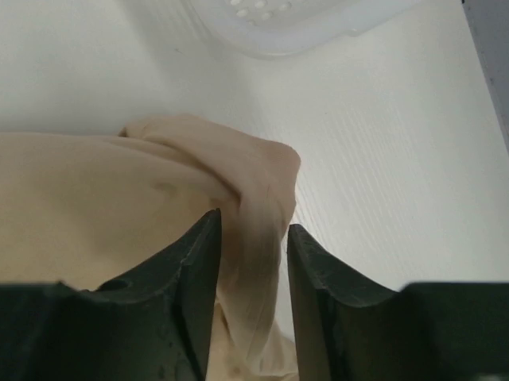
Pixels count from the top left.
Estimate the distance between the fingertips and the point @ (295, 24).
19.5 cm.
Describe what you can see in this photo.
A piece of soft beige fabric lies crumpled on a pale surface, with a fold of it between two dark gripper fingers. Part of a whitish plastic container shows at the top edge. A darker grey area is visible in the upper right corner.
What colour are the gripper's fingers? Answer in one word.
Black
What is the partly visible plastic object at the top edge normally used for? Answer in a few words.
Probably holding or storing things
